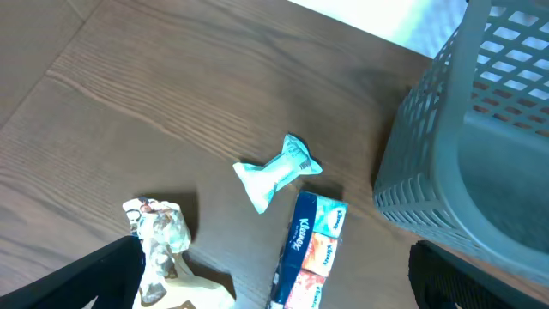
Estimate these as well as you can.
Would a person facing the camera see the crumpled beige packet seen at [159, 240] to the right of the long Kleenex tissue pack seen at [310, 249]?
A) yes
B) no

A

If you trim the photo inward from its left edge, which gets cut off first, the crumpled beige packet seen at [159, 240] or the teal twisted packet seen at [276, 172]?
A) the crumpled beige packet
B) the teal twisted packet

A

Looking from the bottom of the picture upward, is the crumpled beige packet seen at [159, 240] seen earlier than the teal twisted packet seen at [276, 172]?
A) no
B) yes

B

